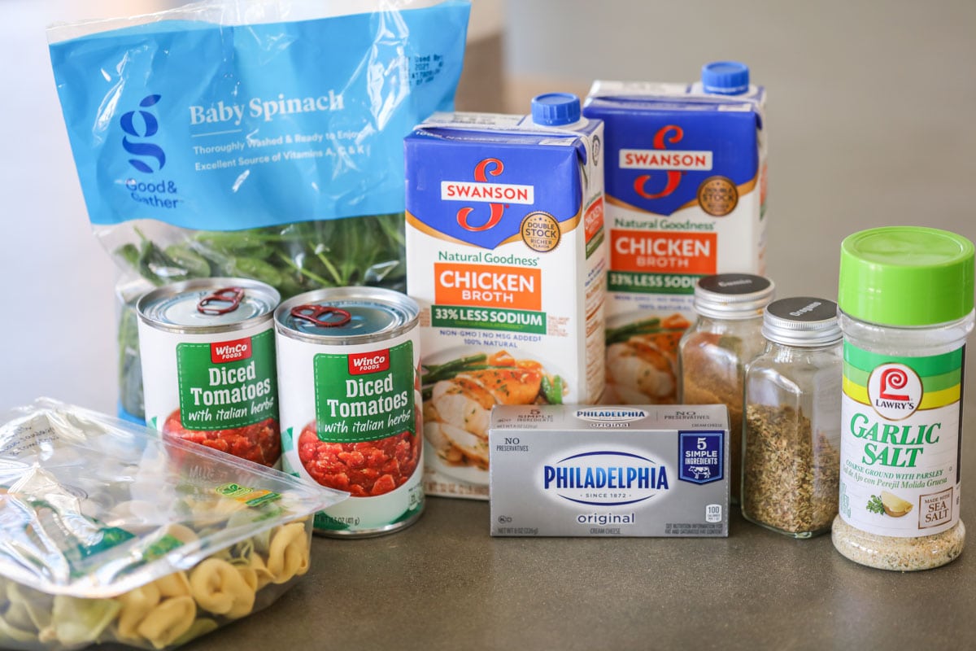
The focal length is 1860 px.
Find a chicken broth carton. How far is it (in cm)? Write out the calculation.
Position in the image: (503, 273)
Opposite edges: (477, 498), (536, 99)
Span in pixels = sqrt((536 - 477)^2 + (498 - 99)^2) = 403 px
Real span: about 19.8 cm
Depth = focal length * real span / span in pixels = 1860 * 19.8 / 403 = 91.4 cm
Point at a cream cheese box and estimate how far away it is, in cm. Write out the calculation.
Position in the image: (609, 469)
Opposite edges: (490, 469), (728, 469)
Span in pixels = 728 - 490 = 238 px
Real span: about 11.5 cm
Depth = focal length * real span / span in pixels = 1860 * 11.5 / 238 = 89.9 cm
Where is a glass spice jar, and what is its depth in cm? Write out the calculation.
Position in the image: (795, 420)
Opposite edges: (786, 533), (802, 297)
Span in pixels = sqrt((802 - 786)^2 + (533 - 297)^2) = 237 px
Real span: about 11.3 cm
Depth = focal length * real span / span in pixels = 1860 * 11.3 / 237 = 88.7 cm
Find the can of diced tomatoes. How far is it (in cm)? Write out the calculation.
Position in the image: (352, 404)
Opposite edges: (337, 289), (372, 535)
Span in pixels = sqrt((372 - 337)^2 + (535 - 289)^2) = 248 px
Real span: about 12.0 cm
Depth = focal length * real span / span in pixels = 1860 * 12.0 / 248 = 90.0 cm
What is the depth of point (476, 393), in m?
0.942
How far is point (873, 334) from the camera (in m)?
0.837
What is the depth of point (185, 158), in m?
0.949
